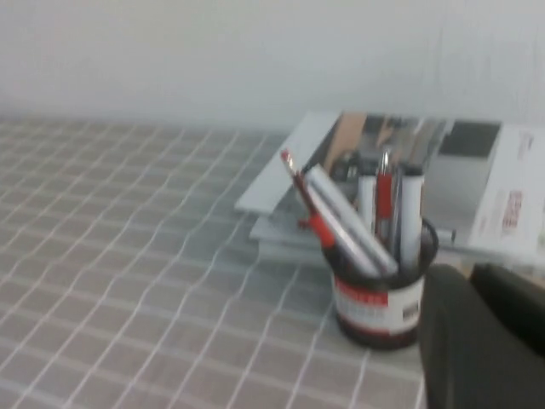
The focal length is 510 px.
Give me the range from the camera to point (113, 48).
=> Around 0.816 m.
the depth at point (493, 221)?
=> Around 0.469 m.
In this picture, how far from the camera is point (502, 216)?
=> Around 0.472 m.
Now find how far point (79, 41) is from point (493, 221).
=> Around 0.682 m.
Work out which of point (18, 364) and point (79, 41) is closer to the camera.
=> Point (18, 364).
